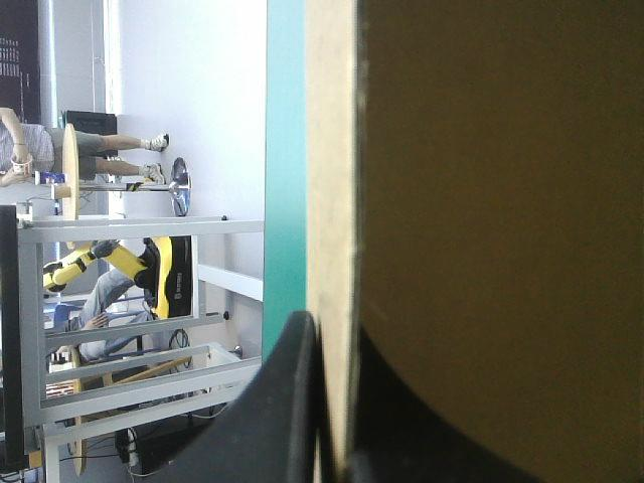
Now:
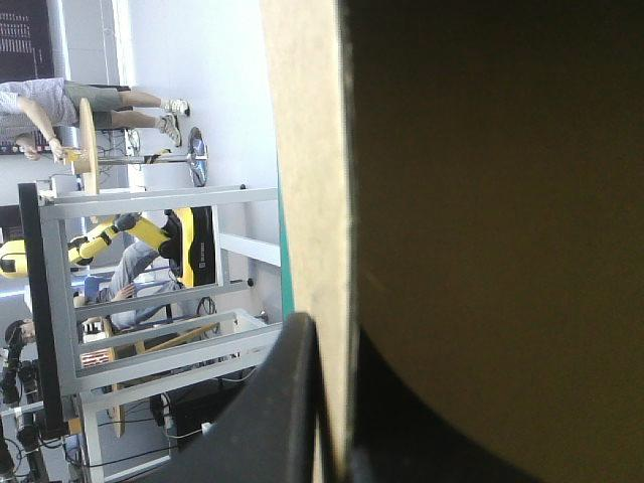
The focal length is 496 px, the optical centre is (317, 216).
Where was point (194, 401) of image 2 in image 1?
[161, 438]
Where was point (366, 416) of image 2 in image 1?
on the gripper
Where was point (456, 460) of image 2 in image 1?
on the gripper
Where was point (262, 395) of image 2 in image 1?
on the gripper
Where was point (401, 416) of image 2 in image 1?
on the gripper
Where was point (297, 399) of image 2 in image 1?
on the gripper
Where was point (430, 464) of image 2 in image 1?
on the gripper
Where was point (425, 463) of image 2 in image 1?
on the gripper
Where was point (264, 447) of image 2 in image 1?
on the gripper
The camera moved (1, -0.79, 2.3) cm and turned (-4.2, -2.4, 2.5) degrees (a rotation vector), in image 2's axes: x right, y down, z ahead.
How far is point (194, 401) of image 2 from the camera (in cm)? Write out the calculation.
In image 1: (161, 438)
Lens distortion: small
With the camera's turn undone = (161, 438) rotated by (4.2, 2.4, -2.5) degrees = (196, 399)
Disparity in x = 196 - 194 = 2 px, too small to triangulate
Estimated depth ≈ 306.1 cm
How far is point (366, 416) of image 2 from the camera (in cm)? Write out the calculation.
In image 1: it moves with the camera, so can't triangulate
Estimated depth ≈ 7.4 cm
